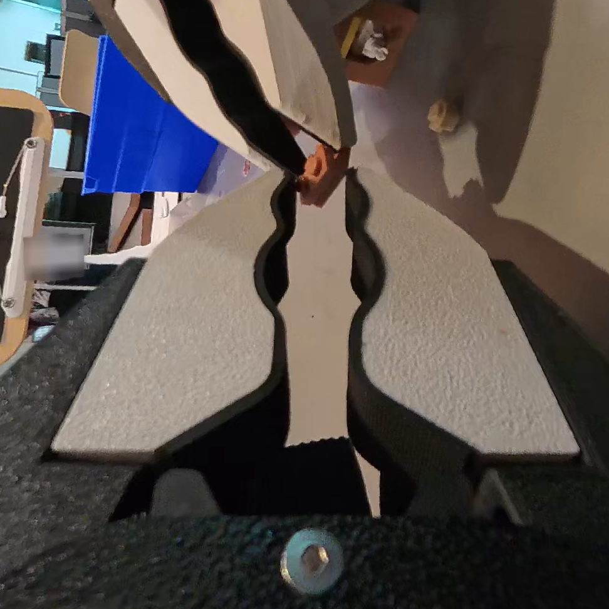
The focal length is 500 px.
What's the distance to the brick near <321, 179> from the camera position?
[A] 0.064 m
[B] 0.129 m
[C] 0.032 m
[B]
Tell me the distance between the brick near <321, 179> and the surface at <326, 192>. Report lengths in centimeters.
0.6 cm
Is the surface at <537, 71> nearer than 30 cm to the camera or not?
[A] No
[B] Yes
[B]
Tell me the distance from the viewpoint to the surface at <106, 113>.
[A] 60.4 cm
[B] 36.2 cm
[B]
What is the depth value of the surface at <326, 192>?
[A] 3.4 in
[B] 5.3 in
[B]
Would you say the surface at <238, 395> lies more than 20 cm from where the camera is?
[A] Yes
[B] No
[B]
